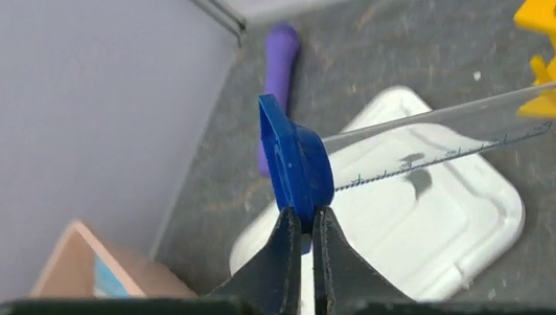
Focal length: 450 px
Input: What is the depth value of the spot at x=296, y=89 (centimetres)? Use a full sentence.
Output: From the lens, the spot at x=296, y=89 is about 63.5 centimetres away.
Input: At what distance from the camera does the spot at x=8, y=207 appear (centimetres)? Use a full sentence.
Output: Looking through the camera, the spot at x=8, y=207 is about 66.4 centimetres away.
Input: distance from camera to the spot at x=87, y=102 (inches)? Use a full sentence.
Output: The distance between the lens and the spot at x=87, y=102 is 28.5 inches.
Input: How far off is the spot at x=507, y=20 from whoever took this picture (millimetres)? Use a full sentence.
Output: The depth of the spot at x=507, y=20 is 433 millimetres.
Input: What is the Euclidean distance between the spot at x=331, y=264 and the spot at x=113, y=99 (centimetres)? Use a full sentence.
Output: The actual distance between the spot at x=331, y=264 and the spot at x=113, y=99 is close to 72.0 centimetres.
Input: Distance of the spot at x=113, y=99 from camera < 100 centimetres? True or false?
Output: true
